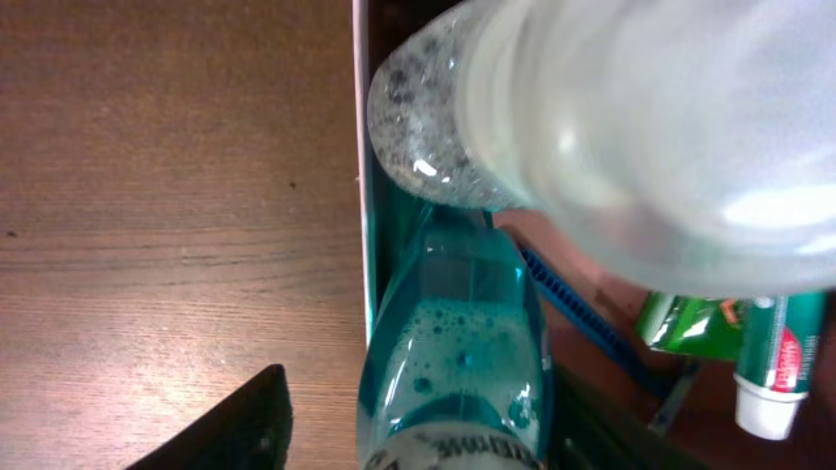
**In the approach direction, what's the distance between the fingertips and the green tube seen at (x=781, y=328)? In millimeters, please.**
57

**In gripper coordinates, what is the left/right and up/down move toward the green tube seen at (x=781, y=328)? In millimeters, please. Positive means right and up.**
[138, -29]

